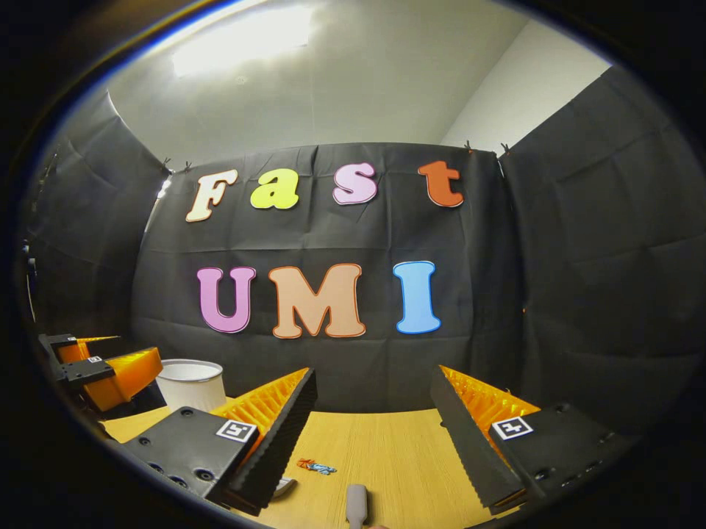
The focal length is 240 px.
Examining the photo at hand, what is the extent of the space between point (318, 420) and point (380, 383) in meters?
0.266

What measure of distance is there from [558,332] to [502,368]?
0.283 metres

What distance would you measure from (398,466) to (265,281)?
0.823 metres

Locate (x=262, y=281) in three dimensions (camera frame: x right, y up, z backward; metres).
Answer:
(-0.349, -0.068, -0.893)

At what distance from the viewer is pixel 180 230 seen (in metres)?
0.992

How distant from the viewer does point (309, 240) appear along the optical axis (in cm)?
93.8

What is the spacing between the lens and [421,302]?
0.838 m

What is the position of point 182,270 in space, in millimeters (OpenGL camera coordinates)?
(-799, -8, -924)

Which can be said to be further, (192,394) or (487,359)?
(487,359)

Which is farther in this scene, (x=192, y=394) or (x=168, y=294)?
(x=168, y=294)

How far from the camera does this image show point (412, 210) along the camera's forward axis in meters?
0.966

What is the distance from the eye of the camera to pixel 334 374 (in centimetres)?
76.8

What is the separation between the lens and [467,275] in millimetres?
867

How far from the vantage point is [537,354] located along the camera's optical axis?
2.289ft

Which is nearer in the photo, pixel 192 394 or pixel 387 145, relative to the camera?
pixel 192 394

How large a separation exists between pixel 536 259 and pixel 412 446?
0.928 meters

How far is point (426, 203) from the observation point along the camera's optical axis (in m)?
0.978
